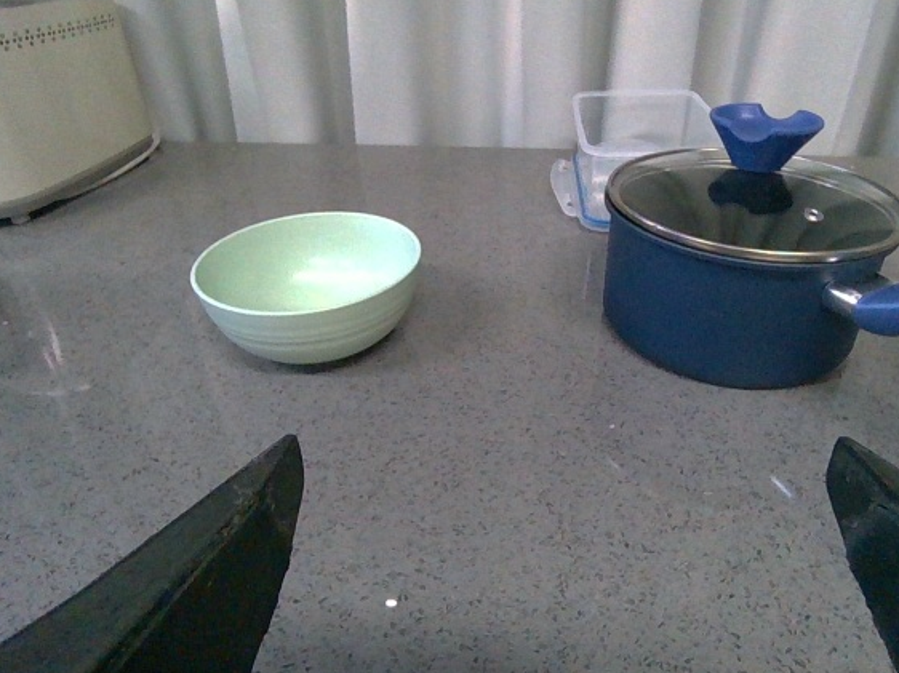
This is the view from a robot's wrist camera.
The green bowl located at <299, 286> lies roughly 36.6 centimetres from the fingertips.
